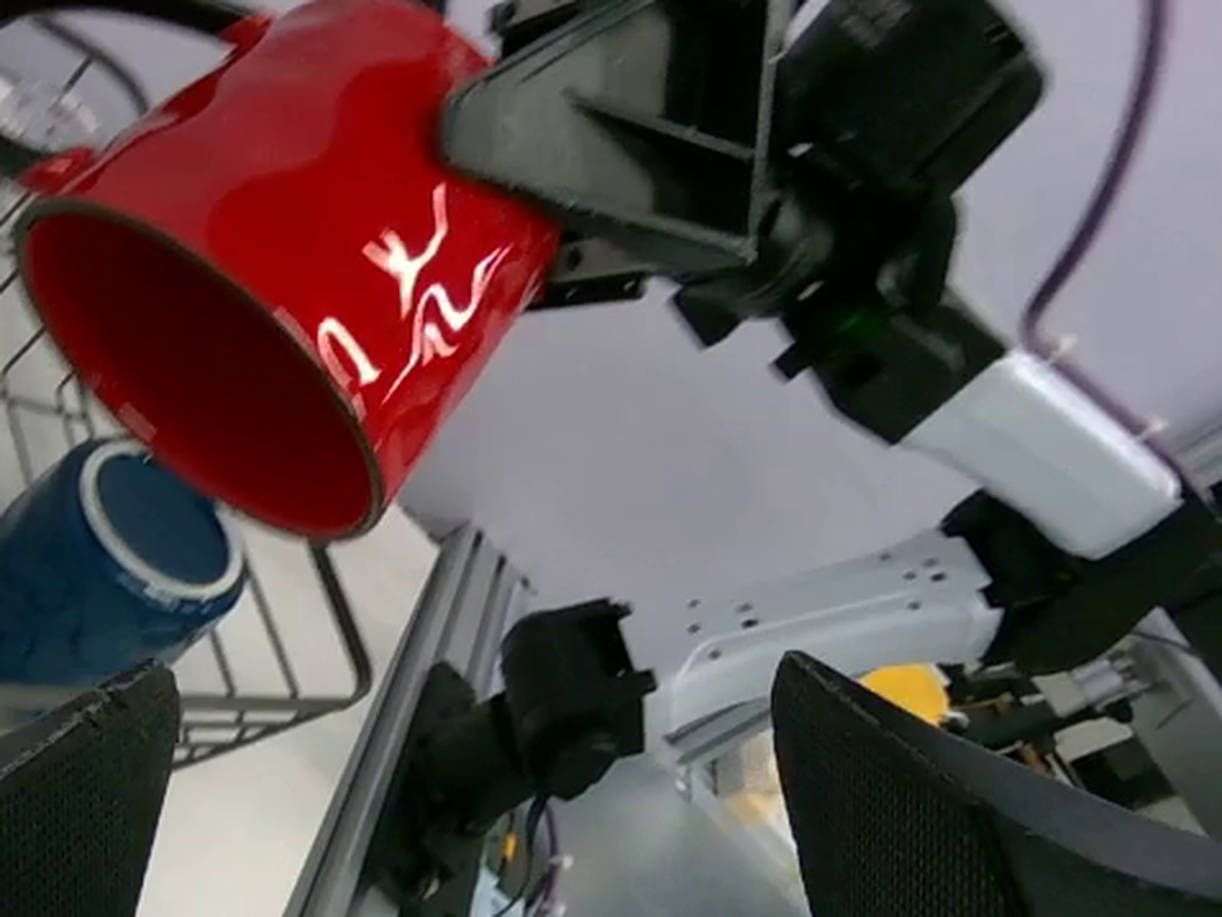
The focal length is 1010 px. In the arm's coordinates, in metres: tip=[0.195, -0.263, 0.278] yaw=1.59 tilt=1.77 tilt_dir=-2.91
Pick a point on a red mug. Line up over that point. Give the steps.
Red mug: pixel (283, 267)
Spot straight below the gripper: below the image
Offset right in the image ≈ -0.054 m
Offset up in the image ≈ 0.046 m
Image right, in the arm's axes = (cos(yaw), sin(yaw)) = (cos(1.59), sin(1.59)) = (-0.019, 1.000)
Image up, in the arm's axes = (-sin(yaw), cos(yaw)) = (-1.000, -0.019)
Move = offset right · image right + offset up · image up = -0.054 · (-0.019, 1.000) + 0.046 · (-1.000, -0.019) = (-0.045, -0.055) m
Goal = tip + move = (0.195, -0.263) + (-0.045, -0.055) = (0.150, -0.318) m
Length of the move = √((-0.045)² + (-0.055)²) = 0.071 m
Lined up before the move (within 0.02 m)? 0.071 ≥ 0.02, so no
